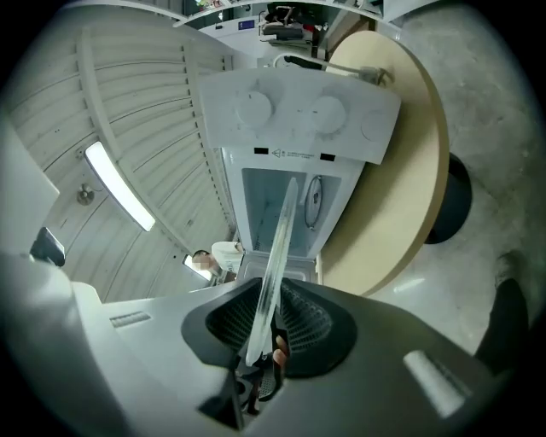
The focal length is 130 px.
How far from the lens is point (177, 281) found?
2.48 m

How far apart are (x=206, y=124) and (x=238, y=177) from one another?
0.379 feet

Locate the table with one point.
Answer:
[400,171]

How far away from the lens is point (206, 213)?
359.2 cm

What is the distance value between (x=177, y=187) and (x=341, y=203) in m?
3.01

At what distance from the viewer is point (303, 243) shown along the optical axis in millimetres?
465

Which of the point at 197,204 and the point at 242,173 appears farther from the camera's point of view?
the point at 197,204

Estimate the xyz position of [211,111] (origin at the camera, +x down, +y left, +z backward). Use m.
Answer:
(-0.142, 0.081, -0.134)

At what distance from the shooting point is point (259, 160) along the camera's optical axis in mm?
212

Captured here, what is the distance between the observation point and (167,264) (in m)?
2.21

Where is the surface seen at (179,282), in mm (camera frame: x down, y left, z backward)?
(1592, 2274, -2569)

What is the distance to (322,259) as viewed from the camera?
0.40 meters

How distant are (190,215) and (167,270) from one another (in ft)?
4.54

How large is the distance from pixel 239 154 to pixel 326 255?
36.0cm

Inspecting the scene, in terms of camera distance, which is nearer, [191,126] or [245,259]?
[245,259]

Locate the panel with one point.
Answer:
(298,116)

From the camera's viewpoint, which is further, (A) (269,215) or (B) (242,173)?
(A) (269,215)

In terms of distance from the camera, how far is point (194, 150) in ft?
8.42

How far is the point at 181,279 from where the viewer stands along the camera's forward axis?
264.6 cm

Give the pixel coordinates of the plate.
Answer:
(278, 247)
